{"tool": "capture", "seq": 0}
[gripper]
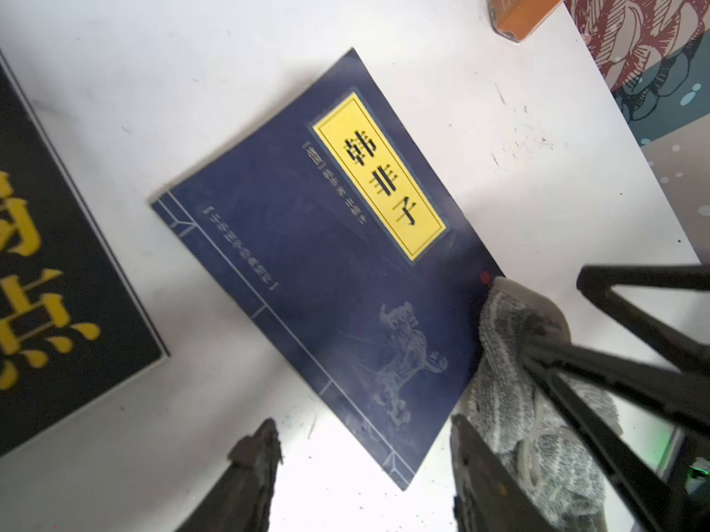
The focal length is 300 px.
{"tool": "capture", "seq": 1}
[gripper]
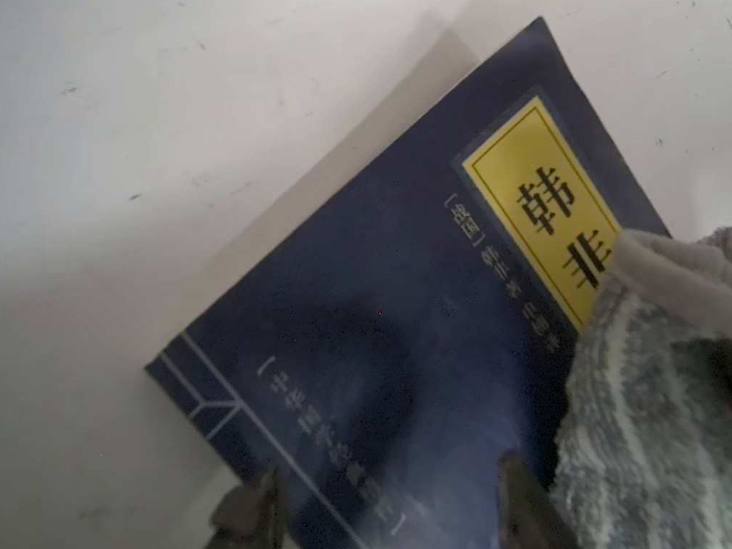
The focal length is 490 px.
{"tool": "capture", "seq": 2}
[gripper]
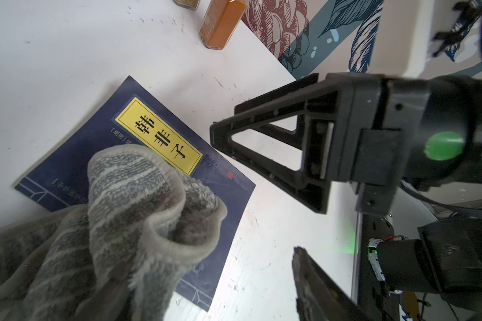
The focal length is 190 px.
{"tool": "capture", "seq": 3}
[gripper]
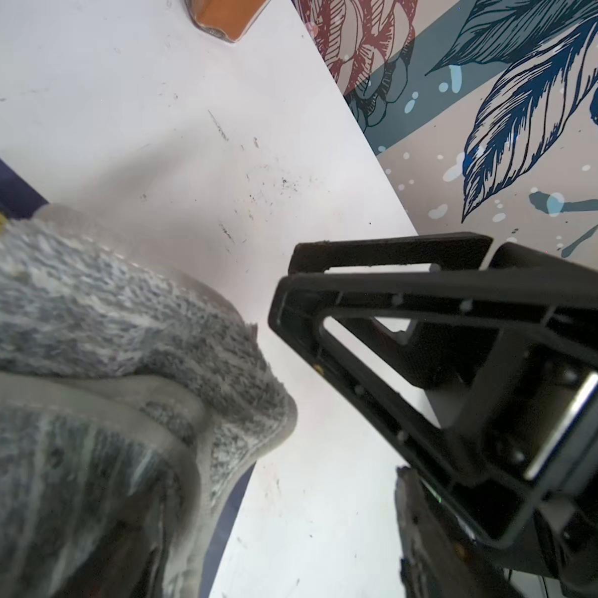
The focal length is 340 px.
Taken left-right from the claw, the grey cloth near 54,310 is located 6.4 cm to the left.
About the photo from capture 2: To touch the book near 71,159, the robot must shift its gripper 12.8 cm to the left, 0.7 cm up and 8.1 cm forward.
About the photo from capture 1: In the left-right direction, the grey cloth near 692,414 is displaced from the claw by 6.3 cm to the right.
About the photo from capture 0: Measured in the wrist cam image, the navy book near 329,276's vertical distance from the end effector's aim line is 0.7 cm up.
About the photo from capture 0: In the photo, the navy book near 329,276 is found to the left of the gripper.
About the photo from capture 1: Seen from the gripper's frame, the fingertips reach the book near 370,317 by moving 0.4 cm to the left, 1.2 cm up and 3.1 cm forward.
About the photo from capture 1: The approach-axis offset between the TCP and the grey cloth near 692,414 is 0.9 cm.
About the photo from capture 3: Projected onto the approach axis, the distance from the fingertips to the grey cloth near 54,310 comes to 1.9 cm.
